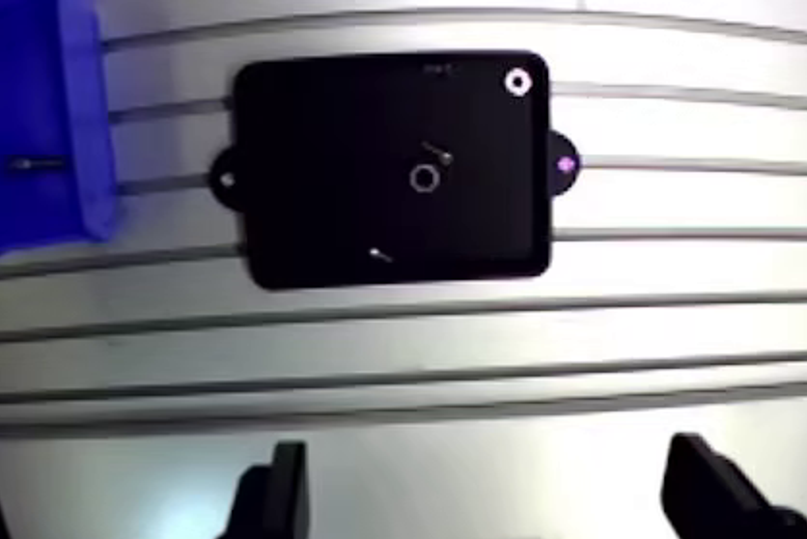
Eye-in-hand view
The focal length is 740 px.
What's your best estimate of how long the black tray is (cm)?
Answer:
24.1
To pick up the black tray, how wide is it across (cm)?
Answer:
15.1
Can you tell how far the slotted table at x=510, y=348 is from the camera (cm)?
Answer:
52.1
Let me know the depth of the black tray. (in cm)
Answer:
46.2
